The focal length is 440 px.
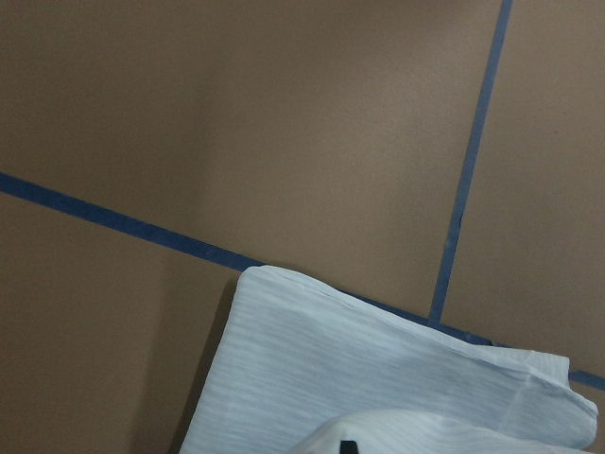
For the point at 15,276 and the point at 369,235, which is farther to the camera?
the point at 369,235

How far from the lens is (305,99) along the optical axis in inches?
11.95

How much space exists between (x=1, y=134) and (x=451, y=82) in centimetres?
30.6

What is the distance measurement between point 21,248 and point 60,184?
0.041 meters

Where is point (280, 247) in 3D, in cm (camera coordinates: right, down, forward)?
(-1.5, 1.1, 28.6)

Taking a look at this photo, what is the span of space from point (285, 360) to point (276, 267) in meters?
0.057

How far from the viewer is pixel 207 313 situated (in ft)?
0.876

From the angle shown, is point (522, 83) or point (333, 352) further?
point (522, 83)

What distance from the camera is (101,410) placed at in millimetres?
245

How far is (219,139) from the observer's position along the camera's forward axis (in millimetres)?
283

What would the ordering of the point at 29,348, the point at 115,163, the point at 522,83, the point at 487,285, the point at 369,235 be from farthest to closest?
the point at 522,83 > the point at 487,285 > the point at 369,235 > the point at 115,163 > the point at 29,348

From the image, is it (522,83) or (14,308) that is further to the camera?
(522,83)

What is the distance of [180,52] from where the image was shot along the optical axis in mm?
281

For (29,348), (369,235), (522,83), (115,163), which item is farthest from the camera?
(522,83)

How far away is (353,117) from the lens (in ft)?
1.027

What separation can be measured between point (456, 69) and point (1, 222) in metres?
0.326

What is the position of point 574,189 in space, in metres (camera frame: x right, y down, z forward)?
(0.226, -0.033, 0.365)

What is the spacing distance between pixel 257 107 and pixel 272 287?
0.119 metres

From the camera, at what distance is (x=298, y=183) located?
295 mm

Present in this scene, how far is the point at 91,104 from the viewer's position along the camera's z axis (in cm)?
26.2

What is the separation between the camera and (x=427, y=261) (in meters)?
0.317

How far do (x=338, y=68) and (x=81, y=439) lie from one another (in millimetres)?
283

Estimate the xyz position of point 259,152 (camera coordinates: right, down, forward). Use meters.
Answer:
(-0.029, -0.051, 0.290)
